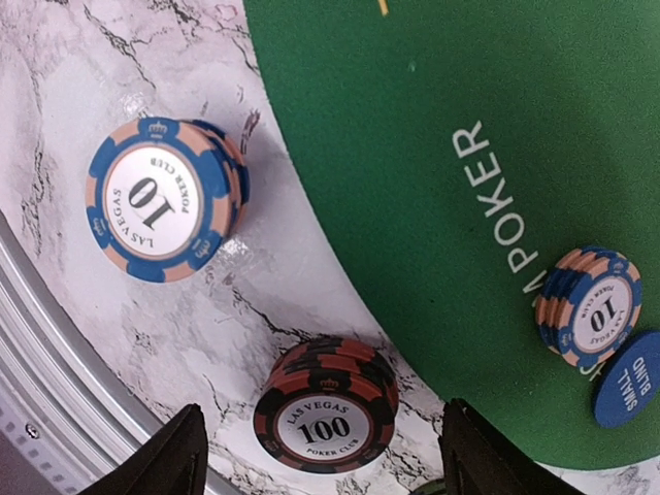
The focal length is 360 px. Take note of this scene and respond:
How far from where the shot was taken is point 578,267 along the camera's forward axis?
91 millimetres

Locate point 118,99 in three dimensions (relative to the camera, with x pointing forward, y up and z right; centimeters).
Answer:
(9.2, 4.5, -6.3)

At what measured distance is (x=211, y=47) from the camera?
0.289ft

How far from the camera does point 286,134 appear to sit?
3.62 inches

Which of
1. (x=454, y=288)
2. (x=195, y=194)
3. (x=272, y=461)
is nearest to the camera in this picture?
(x=195, y=194)

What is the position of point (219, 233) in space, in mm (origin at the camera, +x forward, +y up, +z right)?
(77, 3, -23)

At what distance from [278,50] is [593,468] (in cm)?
23.2

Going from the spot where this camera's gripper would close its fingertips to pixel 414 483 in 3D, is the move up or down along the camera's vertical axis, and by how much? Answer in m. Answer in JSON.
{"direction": "down", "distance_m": 0.049}

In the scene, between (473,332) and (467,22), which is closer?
(467,22)

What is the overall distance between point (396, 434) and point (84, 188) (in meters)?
0.14

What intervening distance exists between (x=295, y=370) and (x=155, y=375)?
0.204ft

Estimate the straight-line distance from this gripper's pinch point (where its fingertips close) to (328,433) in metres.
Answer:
0.004

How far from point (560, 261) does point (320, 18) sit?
4.03 inches

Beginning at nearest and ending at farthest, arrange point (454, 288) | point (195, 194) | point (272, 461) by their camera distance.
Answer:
point (195, 194) < point (454, 288) < point (272, 461)

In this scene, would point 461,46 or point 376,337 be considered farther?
point 376,337

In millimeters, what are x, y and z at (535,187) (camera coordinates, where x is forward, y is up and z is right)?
(92, 17, 64)

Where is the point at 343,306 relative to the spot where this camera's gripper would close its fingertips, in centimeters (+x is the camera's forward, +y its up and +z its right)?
(1.1, 3.3, 0.5)

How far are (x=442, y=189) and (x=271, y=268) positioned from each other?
0.176 feet

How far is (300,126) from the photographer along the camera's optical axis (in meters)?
0.09

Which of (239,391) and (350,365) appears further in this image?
(239,391)

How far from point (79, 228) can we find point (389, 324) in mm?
107

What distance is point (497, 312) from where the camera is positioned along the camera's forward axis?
101mm

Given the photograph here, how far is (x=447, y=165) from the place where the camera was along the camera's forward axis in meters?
0.09

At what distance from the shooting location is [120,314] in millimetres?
109

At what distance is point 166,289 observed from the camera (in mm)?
106

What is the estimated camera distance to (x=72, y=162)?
9.7 cm

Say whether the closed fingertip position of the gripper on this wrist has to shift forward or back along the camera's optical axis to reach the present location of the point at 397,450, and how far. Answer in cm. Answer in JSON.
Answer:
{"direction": "forward", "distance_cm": 2.6}
